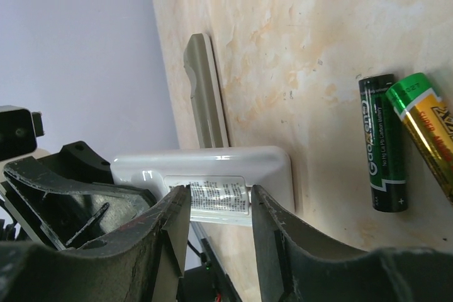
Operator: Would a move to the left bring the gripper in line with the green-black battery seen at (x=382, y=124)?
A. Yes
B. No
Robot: B.
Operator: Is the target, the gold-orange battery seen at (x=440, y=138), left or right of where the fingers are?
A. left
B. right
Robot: B.
